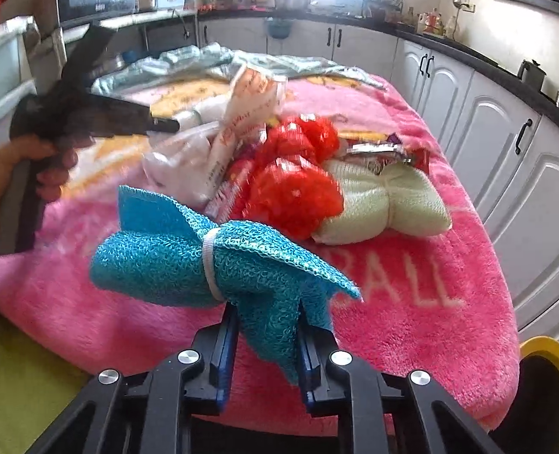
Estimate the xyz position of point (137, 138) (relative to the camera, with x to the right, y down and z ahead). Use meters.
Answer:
(-0.192, -0.125, 0.311)

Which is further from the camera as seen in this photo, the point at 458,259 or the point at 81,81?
the point at 458,259

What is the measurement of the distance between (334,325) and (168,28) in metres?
1.862

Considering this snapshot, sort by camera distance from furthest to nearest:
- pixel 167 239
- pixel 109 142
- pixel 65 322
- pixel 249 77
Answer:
pixel 109 142, pixel 249 77, pixel 65 322, pixel 167 239

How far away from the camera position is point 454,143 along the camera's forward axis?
0.900m

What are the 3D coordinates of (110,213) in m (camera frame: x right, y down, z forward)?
(-0.158, -0.015, 0.211)

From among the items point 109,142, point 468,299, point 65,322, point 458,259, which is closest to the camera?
point 65,322

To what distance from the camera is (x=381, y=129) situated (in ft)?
1.165

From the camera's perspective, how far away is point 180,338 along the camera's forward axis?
142 mm

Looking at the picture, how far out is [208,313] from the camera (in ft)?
0.511

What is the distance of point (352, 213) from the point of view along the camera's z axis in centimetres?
18.5

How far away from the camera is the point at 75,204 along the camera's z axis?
21.8 cm

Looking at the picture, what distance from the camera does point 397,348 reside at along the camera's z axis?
0.473 feet

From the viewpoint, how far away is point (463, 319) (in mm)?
157

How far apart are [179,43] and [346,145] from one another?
1.704 m

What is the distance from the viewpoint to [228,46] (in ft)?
4.464

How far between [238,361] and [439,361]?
13.2 centimetres

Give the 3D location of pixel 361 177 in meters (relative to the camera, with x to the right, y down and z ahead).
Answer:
(0.067, -0.041, 0.206)

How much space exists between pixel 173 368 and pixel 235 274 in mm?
44

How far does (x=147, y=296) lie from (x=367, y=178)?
0.180m

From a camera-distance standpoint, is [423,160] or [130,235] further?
[423,160]

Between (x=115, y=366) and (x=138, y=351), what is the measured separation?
0.064 feet

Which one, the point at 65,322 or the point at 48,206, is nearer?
the point at 65,322
